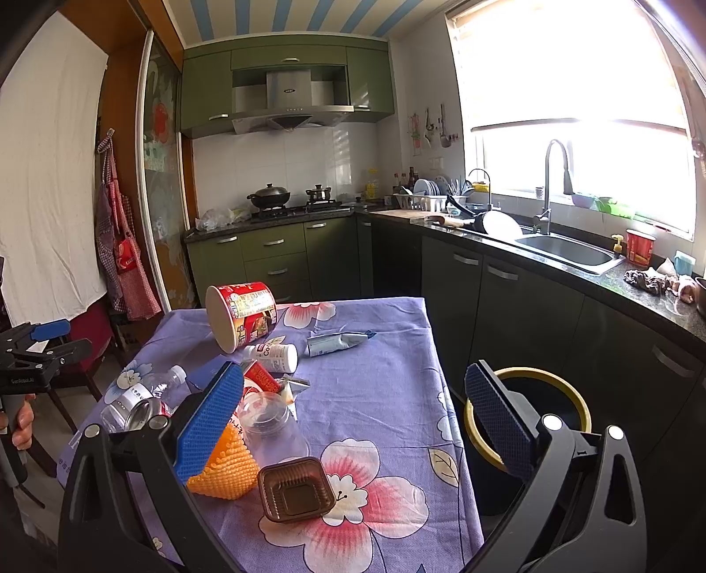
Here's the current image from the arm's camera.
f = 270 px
1. What's the distance from my viewpoint to the bin at (553, 396), in m?
Roughly 0.37 m
2. Quick one: depth of the surface at (160, 323), in m?
Roughly 0.57 m
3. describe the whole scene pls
It's a kitchen with green cabinets, a stove under a range hood, and a sink by a bright window. In front is a table with a purple flowered cloth holding a tipped instant-noodle-style tub, a plastic bottle, a clear cup, a brown tray and other packaging. A black bin with a yellow rim stands to the right of the table, and another gripper is partly visible at the left edge.
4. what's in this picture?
A kitchen with dark green cabinets and a table with a purple floral cloth, covered in empty packaging, seen between the jaws of a gripper.
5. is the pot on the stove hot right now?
Can't tell its temperature from a photo.
